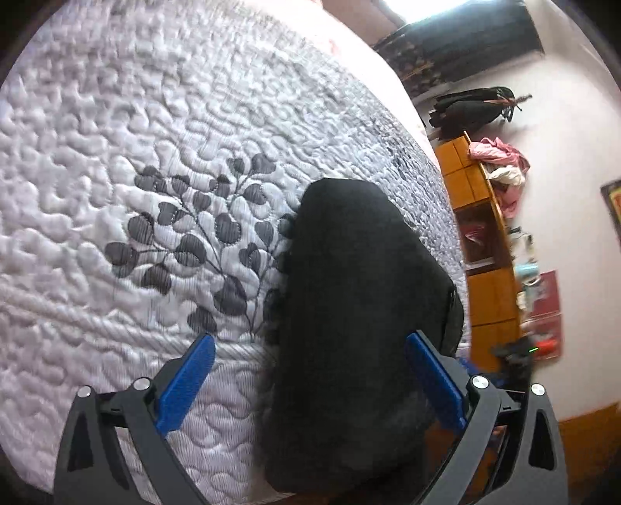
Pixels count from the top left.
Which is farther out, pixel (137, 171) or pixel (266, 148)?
pixel (266, 148)

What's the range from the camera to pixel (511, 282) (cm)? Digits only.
130.0

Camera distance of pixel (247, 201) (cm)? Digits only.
19.7

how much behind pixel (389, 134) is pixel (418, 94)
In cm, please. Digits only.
196.4

